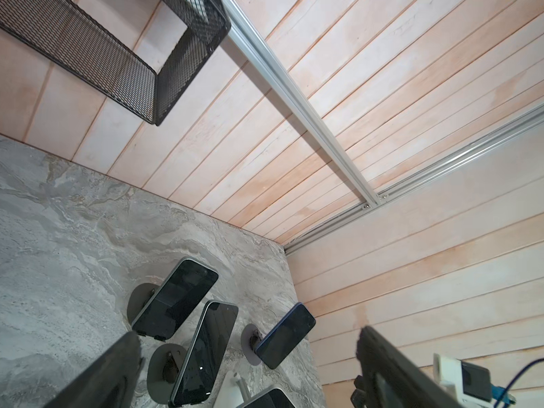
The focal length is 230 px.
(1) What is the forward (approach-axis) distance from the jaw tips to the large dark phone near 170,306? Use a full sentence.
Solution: For the fingertips to be even with the large dark phone near 170,306, the arm must advance 0.201 m.
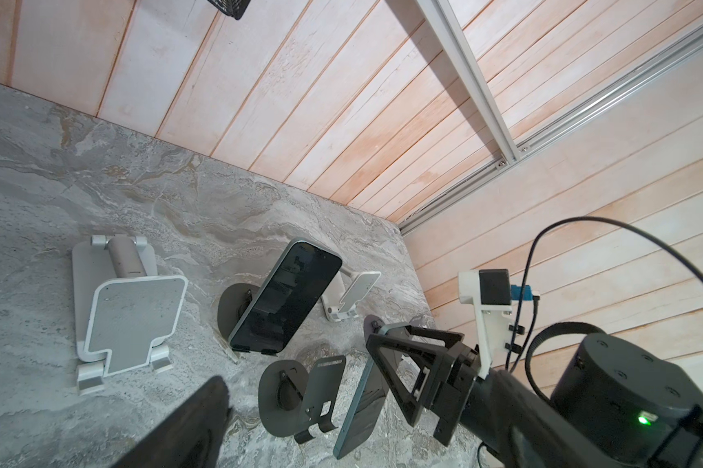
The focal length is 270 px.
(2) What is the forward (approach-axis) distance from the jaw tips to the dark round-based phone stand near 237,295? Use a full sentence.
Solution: For the fingertips to be even with the dark round-based phone stand near 237,295, the arm must advance 0.237 m.
